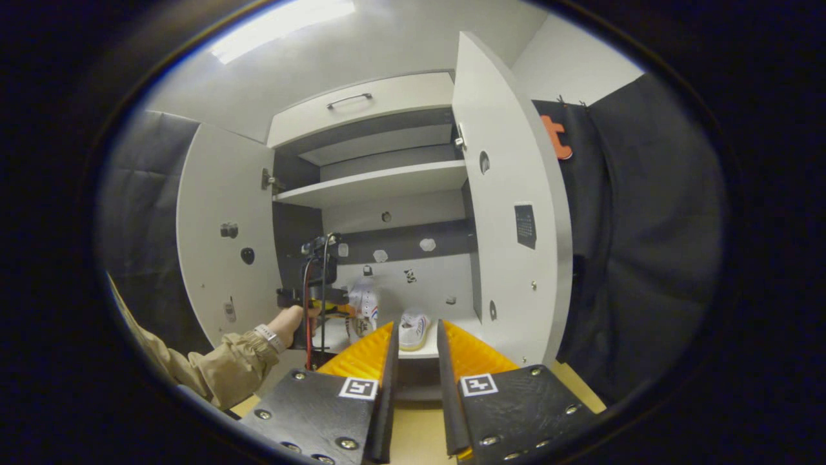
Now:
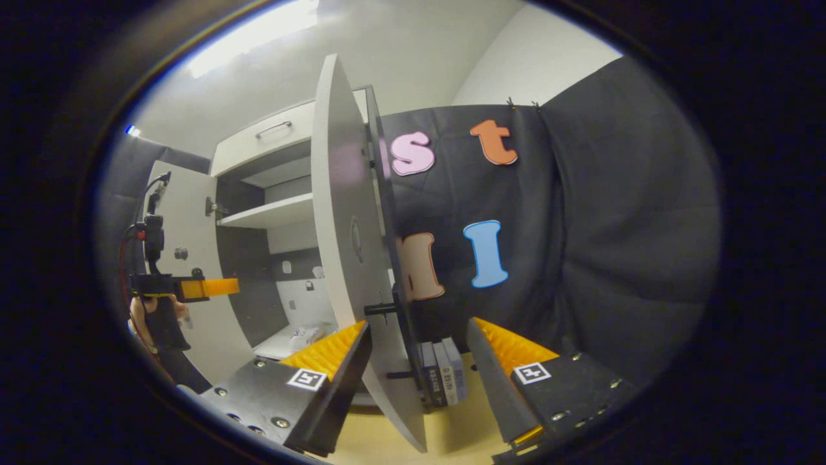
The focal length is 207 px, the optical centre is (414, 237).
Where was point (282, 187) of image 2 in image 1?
[339, 166]
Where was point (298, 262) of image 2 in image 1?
[356, 245]
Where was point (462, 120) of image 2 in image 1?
hidden
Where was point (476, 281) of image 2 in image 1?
hidden
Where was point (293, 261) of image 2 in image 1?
[351, 243]
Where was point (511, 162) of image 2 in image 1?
[567, 157]
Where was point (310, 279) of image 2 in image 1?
[368, 263]
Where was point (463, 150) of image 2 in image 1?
hidden
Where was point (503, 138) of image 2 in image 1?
[559, 134]
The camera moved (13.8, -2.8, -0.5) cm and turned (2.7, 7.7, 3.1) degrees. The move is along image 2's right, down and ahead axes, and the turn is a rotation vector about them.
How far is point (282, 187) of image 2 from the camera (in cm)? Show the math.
Same point in image 1: (339, 166)
Lens distortion: too large to triangulate
Depth by eye ~ 65.9 cm
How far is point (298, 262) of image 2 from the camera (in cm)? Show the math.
Same point in image 1: (356, 245)
Lens distortion: too large to triangulate
Depth by eye ~ 67.2 cm
